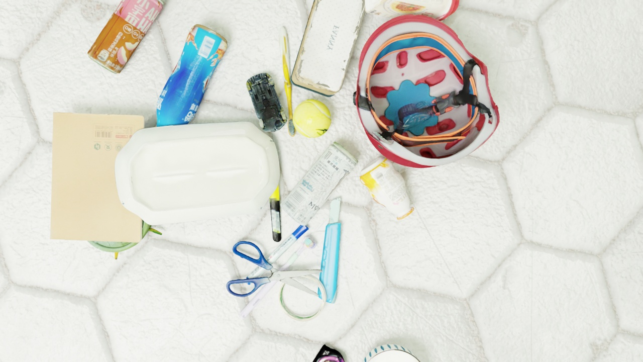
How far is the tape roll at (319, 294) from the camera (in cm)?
81.1
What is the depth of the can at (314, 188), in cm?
79.1
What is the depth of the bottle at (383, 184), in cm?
79.2
